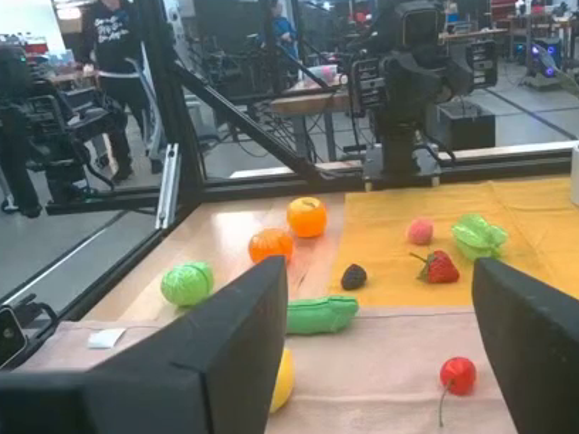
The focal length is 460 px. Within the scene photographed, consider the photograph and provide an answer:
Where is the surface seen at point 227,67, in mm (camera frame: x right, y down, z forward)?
(-260, -641, 2007)

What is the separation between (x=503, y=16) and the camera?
4161 millimetres

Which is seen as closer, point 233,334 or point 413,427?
point 233,334

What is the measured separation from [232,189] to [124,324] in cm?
36.5

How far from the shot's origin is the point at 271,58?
2.09 meters

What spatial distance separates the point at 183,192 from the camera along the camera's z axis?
0.81 meters

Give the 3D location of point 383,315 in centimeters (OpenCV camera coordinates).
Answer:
(8.7, 9.0, 41.8)

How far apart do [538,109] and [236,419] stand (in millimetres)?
4230

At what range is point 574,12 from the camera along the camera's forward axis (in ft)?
13.04

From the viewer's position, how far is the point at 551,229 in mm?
519

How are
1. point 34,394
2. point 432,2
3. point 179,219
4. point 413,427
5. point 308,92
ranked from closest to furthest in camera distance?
1. point 34,394
2. point 413,427
3. point 432,2
4. point 179,219
5. point 308,92

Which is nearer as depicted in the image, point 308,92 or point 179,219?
point 179,219

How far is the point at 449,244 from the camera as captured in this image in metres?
0.53

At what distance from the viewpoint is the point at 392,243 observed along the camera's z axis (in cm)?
55.4

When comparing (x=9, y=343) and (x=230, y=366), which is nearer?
(x=230, y=366)

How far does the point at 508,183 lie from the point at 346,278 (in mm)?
359

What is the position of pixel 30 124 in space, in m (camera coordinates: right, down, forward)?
(-0.432, -0.157, 0.821)

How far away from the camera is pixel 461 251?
19.76 inches

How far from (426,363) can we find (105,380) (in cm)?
34.6

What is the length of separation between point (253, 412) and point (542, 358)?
1.95 inches

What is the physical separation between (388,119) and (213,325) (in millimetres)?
666

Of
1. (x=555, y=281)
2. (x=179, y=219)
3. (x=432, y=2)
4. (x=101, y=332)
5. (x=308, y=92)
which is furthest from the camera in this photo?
(x=308, y=92)

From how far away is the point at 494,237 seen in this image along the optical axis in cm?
46.0
